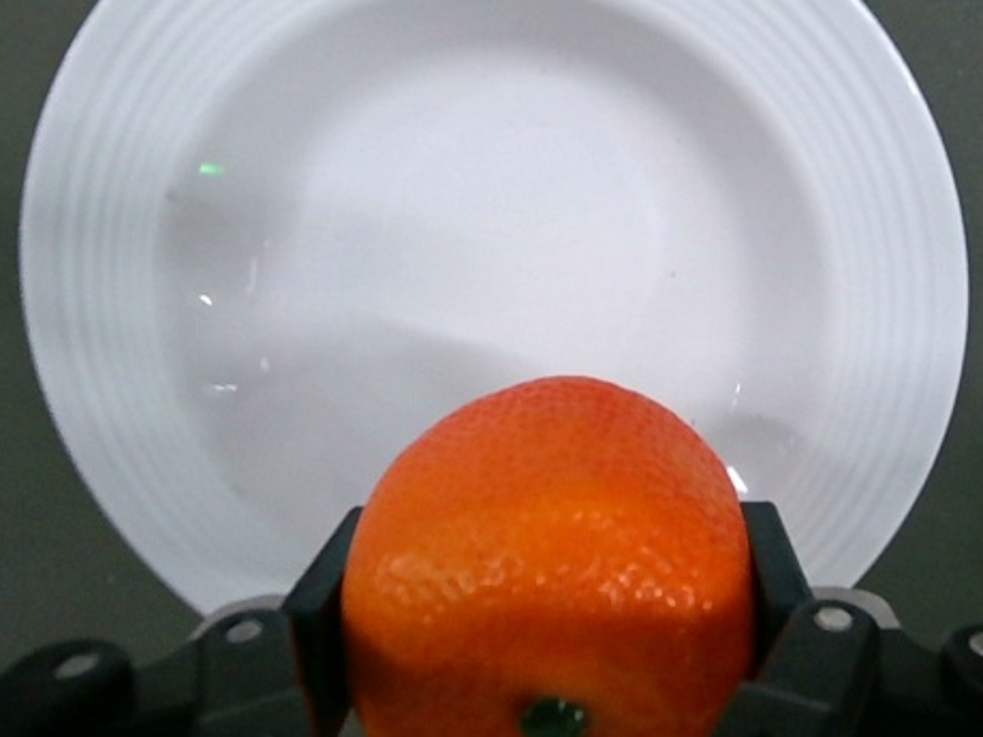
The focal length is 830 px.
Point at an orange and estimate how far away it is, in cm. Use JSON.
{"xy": [548, 605], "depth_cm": 10.8}
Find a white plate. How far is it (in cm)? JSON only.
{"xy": [462, 110], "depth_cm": 20.7}
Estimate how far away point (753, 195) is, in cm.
20.1
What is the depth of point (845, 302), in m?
0.197
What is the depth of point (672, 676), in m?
0.110
